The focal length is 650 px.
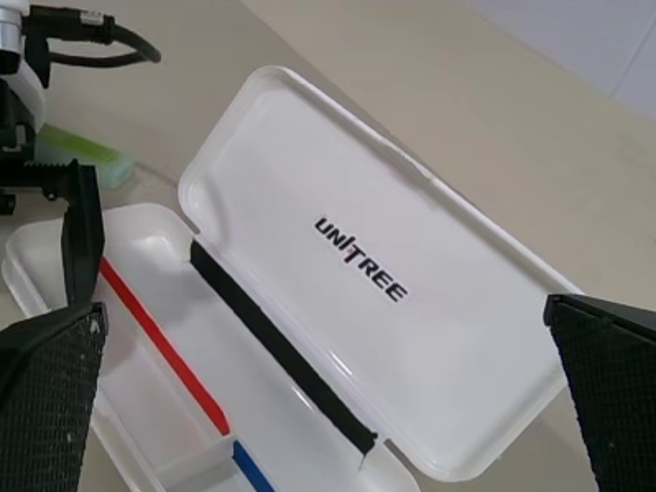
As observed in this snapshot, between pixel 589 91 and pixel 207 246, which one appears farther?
pixel 589 91

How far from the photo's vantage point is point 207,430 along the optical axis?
260 mm

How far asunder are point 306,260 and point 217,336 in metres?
0.056

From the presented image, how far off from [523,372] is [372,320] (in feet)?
0.227

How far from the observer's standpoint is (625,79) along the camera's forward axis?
2.793 ft

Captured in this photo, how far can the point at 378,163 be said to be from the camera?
29.9 centimetres

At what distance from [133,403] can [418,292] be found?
130 millimetres

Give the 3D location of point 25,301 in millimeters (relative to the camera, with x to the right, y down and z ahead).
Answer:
(-138, 26, 285)

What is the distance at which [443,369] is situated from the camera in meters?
0.279

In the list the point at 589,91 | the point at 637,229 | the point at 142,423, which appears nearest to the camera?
the point at 142,423

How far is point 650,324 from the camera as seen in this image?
0.267ft

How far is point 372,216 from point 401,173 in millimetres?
23

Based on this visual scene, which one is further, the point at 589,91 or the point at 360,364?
the point at 589,91

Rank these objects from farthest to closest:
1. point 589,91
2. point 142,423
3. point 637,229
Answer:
point 589,91
point 637,229
point 142,423

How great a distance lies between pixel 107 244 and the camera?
0.339 m

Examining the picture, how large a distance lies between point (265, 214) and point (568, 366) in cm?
24.2

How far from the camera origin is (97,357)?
0.316ft

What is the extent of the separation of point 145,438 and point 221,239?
125 mm

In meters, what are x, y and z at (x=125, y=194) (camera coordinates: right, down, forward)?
(-0.124, -0.031, 0.392)

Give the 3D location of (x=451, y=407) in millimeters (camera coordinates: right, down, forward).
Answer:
(52, 68, 277)

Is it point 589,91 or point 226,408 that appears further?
point 589,91

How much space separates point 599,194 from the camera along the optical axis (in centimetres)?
61.2

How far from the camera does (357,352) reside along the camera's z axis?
301 mm
